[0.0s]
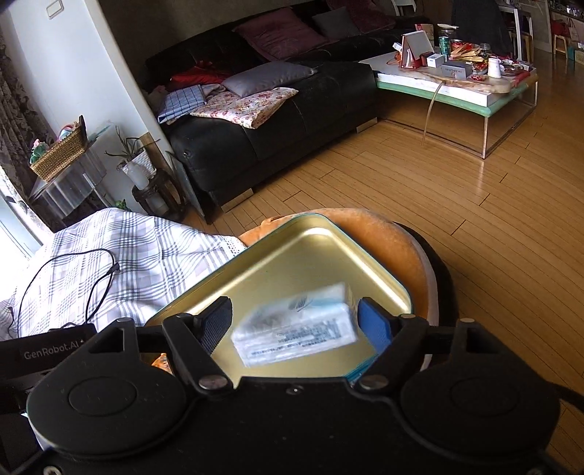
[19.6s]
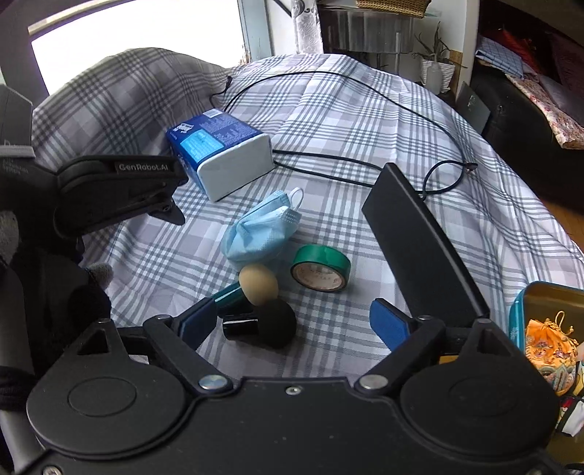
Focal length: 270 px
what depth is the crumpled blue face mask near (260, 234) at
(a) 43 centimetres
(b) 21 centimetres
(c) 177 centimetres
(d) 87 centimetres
b
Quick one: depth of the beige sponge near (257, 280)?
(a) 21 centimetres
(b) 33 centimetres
a
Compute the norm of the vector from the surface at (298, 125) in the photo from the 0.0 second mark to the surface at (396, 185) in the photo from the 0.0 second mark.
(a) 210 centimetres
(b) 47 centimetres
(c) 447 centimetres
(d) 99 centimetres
b
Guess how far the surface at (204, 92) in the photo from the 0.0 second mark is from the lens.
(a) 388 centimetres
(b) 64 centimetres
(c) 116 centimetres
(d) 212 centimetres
c
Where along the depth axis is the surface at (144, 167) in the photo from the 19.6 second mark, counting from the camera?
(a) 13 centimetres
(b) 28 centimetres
a
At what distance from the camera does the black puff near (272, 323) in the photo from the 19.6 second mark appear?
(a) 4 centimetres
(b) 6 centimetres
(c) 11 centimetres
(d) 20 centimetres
d
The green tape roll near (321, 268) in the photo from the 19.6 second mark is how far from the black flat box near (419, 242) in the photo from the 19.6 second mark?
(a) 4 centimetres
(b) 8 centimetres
b
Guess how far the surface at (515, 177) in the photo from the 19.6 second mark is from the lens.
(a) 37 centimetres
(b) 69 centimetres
a
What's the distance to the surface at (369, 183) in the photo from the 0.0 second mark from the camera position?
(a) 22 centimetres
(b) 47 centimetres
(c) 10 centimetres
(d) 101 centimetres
d
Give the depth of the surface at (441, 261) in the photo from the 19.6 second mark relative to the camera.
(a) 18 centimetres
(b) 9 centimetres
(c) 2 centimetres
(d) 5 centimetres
a
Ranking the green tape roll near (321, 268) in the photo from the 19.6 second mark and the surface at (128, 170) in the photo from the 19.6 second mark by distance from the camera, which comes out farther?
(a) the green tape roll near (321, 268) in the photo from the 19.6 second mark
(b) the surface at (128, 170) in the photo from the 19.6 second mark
a
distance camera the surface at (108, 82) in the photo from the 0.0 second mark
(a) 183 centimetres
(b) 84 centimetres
b
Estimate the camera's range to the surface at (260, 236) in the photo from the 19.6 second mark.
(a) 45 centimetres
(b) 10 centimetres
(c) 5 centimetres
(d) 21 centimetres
d
